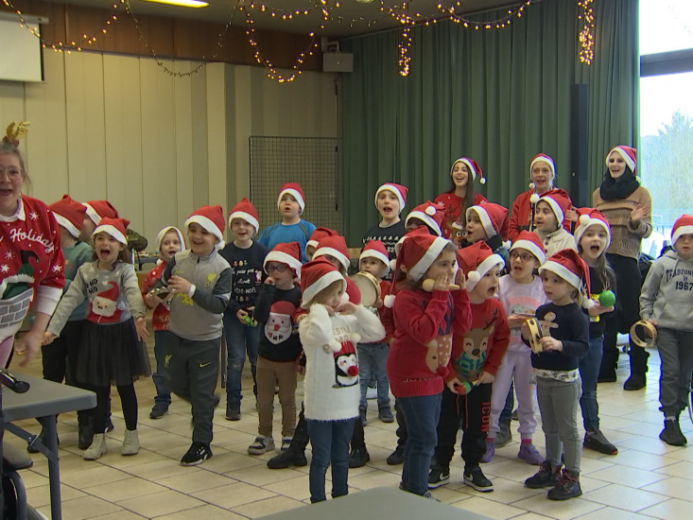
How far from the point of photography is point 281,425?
4821 millimetres

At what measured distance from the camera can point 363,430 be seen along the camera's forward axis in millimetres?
4511

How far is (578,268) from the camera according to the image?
3.65m

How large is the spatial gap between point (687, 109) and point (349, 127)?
13.5 ft

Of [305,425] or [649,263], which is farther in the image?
[649,263]

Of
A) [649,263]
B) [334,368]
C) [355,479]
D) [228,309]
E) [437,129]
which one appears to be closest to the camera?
[334,368]

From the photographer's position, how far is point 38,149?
853 cm

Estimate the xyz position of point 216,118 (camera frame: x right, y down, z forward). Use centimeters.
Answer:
(-145, -158, 949)

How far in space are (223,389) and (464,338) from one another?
8.63 ft

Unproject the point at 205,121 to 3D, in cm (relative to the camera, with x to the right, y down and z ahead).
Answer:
(-158, -155, 954)

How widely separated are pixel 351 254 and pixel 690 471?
393cm

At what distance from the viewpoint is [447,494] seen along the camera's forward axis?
371 centimetres

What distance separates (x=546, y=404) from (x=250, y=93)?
22.4ft

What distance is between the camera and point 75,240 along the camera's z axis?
15.4 feet

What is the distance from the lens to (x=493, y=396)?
4.22 m

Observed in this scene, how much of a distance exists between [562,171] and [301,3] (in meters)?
3.04

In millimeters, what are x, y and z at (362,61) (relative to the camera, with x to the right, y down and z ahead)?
(189, -2326, 9967)

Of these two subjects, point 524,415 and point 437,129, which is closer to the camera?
point 524,415

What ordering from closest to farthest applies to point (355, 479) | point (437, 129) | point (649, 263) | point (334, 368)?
point (334, 368) < point (355, 479) < point (649, 263) < point (437, 129)

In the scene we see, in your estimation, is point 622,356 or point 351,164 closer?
point 622,356

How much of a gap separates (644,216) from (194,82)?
215 inches

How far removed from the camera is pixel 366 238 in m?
5.32

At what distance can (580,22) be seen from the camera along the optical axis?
25.3ft
